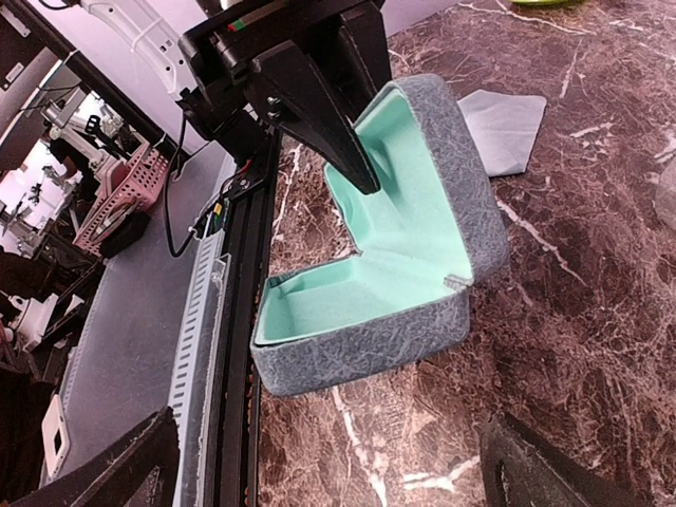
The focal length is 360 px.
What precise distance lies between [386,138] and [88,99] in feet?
3.346

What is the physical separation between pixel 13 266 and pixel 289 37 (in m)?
2.865

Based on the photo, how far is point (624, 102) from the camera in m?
0.212

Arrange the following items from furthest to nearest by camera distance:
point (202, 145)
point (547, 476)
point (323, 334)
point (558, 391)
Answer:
point (202, 145), point (558, 391), point (323, 334), point (547, 476)

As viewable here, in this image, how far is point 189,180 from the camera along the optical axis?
0.655 metres

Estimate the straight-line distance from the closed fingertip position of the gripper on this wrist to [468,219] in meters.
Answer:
0.073

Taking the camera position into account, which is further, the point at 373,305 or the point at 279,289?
the point at 279,289

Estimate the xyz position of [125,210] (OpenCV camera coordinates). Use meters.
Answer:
(-0.391, -0.084, 0.620)

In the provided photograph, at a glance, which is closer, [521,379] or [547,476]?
[547,476]

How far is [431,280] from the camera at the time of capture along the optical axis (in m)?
0.131

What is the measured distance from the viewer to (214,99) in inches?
6.58

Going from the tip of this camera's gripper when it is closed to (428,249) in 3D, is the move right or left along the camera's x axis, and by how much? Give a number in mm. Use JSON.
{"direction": "right", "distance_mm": 38}

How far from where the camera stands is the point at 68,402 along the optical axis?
473 mm

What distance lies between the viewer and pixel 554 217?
0.209 m

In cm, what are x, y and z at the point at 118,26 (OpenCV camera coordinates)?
(-24.9, -27.0, 32.2)

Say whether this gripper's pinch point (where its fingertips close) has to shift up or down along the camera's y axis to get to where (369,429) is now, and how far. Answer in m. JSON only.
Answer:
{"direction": "down", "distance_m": 0.056}

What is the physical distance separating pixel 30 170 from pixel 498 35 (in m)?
3.711

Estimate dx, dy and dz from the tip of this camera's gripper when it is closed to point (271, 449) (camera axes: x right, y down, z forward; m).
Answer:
(-0.041, 0.087, 0.139)

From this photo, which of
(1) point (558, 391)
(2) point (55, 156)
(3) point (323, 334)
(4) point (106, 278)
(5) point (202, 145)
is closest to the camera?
(3) point (323, 334)

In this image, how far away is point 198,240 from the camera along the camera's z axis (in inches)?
18.79

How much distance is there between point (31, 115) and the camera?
634mm

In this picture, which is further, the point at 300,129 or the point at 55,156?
the point at 55,156

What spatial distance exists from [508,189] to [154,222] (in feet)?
2.023

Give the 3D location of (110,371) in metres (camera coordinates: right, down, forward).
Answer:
(-0.308, 0.165, 0.431)

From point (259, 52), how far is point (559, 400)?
0.216 meters

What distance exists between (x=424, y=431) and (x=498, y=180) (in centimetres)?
18.8

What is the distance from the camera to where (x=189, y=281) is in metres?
0.426
